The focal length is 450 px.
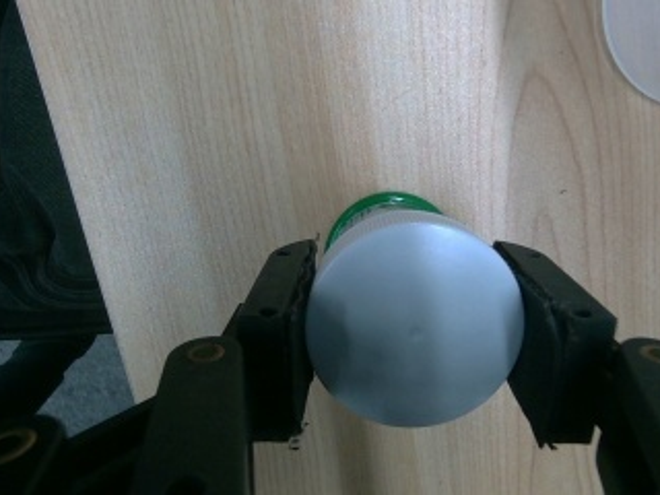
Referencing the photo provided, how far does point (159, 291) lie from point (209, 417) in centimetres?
8.9

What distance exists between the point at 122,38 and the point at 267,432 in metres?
0.11

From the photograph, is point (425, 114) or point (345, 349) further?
point (425, 114)

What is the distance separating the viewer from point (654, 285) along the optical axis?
5.08 inches

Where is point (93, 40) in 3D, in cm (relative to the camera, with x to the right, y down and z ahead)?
(-6.2, -5.5, 12.3)

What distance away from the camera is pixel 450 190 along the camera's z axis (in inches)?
4.97

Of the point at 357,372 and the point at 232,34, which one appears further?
the point at 232,34

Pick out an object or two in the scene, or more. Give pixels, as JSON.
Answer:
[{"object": "grey cap", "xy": [413, 328]}]

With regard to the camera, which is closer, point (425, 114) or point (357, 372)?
point (357, 372)

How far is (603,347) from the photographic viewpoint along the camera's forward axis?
0.220 feet

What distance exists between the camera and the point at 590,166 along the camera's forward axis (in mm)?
122

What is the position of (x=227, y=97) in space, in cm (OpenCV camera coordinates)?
(-2.7, -4.1, 12.4)

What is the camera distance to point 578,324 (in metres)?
0.07

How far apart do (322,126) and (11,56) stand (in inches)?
6.11

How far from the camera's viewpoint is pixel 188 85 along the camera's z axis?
0.406ft

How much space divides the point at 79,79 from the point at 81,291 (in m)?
0.17

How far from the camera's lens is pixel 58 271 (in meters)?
0.25

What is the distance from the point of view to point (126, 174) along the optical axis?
0.13 meters
